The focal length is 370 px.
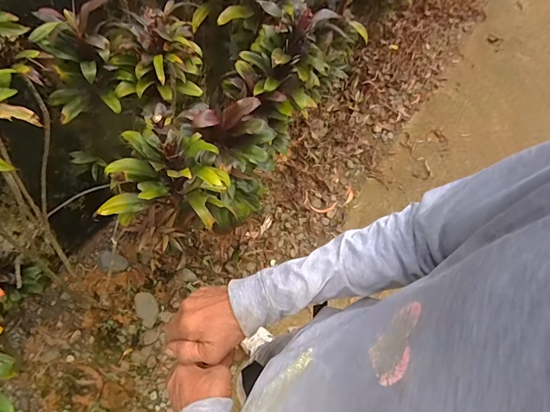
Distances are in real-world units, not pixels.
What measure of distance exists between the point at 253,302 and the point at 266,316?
2.2cm

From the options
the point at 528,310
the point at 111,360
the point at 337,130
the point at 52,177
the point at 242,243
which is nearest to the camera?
the point at 528,310

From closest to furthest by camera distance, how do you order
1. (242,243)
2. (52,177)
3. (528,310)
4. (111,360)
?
(528,310) → (52,177) → (111,360) → (242,243)

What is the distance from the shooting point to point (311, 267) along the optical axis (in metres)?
0.439

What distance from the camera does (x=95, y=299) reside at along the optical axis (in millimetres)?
1271

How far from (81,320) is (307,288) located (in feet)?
3.723

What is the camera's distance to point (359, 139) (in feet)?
6.823

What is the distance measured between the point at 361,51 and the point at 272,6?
190.0 centimetres

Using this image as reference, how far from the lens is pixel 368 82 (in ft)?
7.592

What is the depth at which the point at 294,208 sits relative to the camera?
1.677m

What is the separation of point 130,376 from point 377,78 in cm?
214.5

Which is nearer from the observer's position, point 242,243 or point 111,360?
point 111,360

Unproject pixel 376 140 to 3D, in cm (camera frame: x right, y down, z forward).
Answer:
(56.7, -36.9, 212.1)

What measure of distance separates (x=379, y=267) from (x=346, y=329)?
9.6 cm

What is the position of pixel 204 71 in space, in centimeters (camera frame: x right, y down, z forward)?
(-28.6, -54.6, 147.6)

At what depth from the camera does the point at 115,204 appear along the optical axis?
543mm

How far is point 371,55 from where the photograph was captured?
245.5 cm

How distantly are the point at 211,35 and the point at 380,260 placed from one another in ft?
3.946

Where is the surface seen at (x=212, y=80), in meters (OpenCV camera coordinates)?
(-0.265, -0.529, 1.537)

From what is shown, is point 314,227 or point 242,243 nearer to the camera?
point 242,243

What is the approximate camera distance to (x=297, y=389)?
13.54 inches

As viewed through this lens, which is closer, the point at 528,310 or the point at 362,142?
the point at 528,310

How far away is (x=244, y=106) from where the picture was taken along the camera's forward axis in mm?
699
